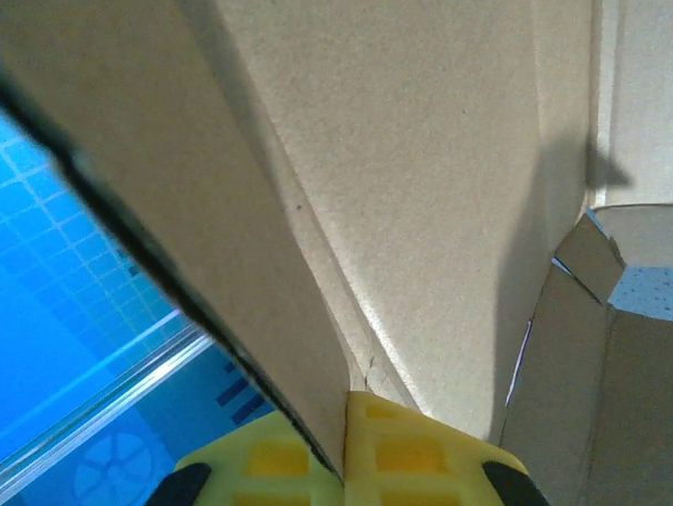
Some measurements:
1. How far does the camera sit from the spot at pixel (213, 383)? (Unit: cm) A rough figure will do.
78cm
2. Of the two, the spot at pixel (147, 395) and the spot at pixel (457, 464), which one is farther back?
the spot at pixel (147, 395)
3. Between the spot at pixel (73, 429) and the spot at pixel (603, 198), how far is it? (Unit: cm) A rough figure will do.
79cm
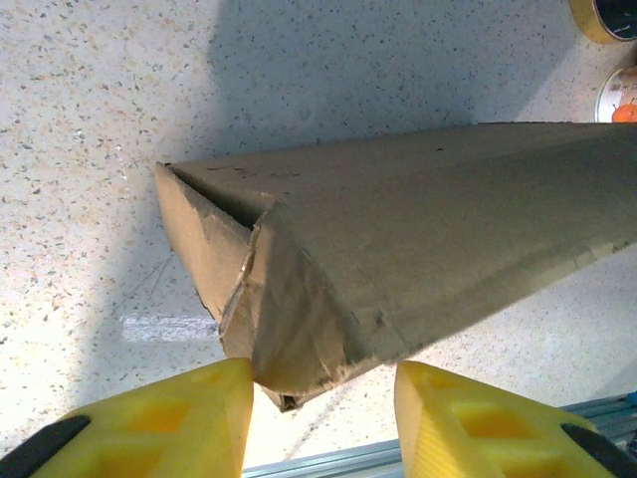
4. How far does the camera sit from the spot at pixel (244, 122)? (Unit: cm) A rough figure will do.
27cm
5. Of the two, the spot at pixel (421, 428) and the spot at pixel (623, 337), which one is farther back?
the spot at pixel (623, 337)
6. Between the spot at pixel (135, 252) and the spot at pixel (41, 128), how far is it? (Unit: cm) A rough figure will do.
9cm
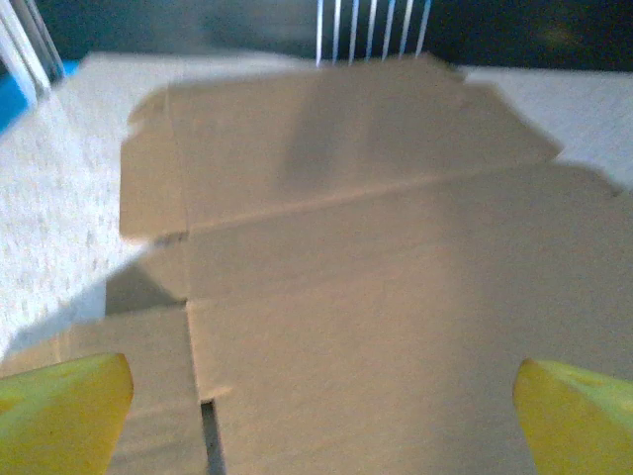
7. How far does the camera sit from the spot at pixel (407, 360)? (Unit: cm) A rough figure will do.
19cm
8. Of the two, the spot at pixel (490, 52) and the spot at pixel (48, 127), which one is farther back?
the spot at pixel (490, 52)
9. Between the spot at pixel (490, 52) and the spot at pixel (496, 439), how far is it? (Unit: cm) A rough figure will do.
40cm
